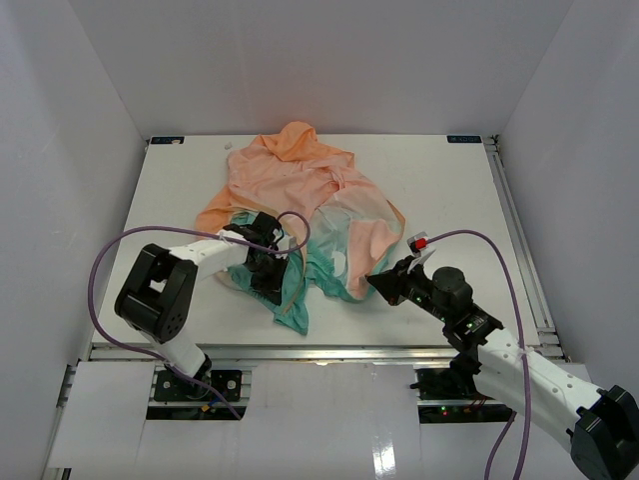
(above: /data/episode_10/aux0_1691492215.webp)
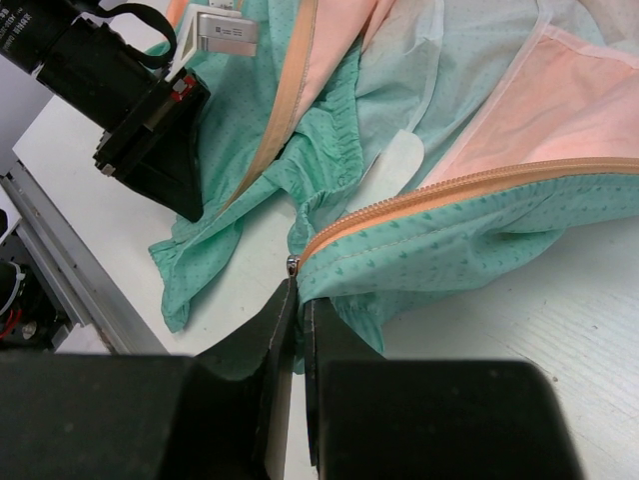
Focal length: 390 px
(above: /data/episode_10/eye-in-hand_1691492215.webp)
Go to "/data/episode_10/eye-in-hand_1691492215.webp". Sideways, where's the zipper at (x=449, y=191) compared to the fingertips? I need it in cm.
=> 4.8 to the right
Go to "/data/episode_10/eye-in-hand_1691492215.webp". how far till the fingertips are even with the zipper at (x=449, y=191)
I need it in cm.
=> 1.1
